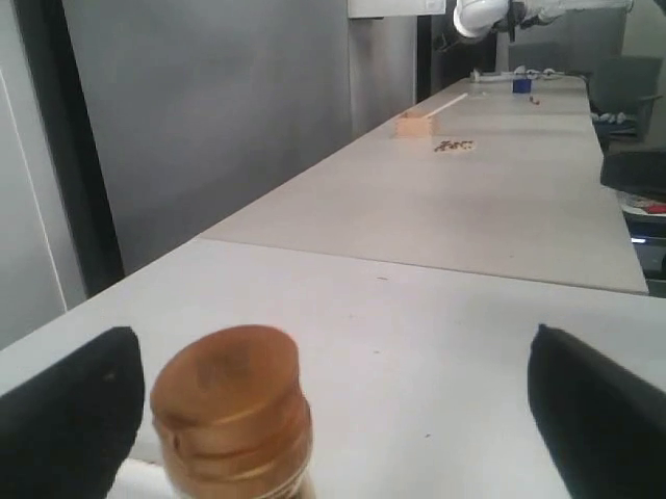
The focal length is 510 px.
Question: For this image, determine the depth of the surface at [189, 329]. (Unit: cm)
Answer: 62 cm

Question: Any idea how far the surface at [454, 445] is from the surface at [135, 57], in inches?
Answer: 44 in

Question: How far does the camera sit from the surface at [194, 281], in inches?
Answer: 29 in

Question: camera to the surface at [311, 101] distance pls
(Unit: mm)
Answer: 1993 mm

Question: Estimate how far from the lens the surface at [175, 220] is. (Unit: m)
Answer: 1.38 m

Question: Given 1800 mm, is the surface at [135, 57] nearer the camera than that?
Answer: Yes

